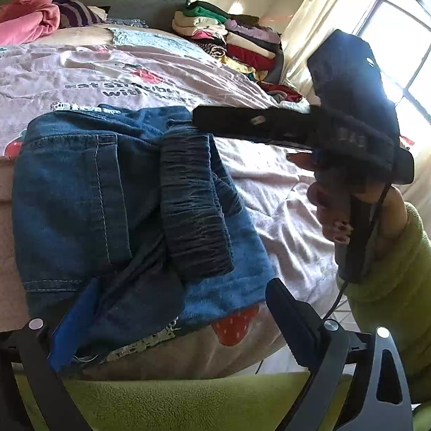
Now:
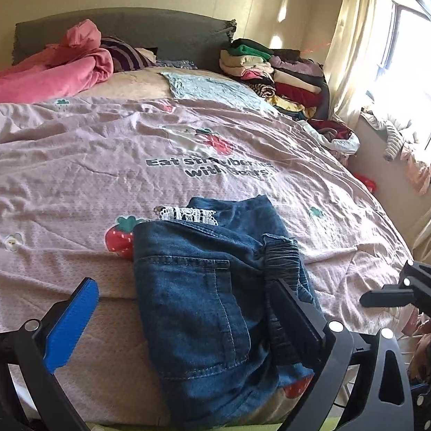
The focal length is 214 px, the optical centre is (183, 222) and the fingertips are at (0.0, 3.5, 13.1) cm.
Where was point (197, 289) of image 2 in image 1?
[71, 170]
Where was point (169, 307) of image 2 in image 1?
[34, 195]
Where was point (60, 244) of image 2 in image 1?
out of view
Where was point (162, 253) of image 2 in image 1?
[39, 136]
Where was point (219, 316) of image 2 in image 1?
[92, 208]
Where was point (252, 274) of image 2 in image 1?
[146, 150]
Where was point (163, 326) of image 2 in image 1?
[27, 220]
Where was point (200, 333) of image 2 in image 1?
[68, 230]
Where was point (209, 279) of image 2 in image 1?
[89, 156]
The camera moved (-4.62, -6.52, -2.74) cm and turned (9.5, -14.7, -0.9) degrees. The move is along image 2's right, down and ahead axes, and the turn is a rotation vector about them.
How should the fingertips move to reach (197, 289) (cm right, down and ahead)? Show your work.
Match in image 1: (71, 170)
Lens distortion: too large to triangulate
Estimated depth ≈ 16.7 cm
Right of the camera ≈ 1.1 cm
Down from the camera ≈ 5.5 cm
Offset = (right, down, depth) - fingertips = (1.1, 5.5, 16.7) - (0.0, 3.5, 13.1) = (1.1, 2.0, 3.6) cm
Between the fingers? no
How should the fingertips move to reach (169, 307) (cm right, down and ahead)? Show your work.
Match in image 1: (34, 195)
Lens distortion: too large to triangulate
Estimated depth ≈ 15.3 cm
Right of the camera ≈ -1.1 cm
Down from the camera ≈ 6.5 cm
Offset = (right, down, depth) - fingertips = (-1.1, 6.5, 15.3) - (0.0, 3.5, 13.1) = (-1.1, 3.0, 2.2) cm
Between the fingers? no
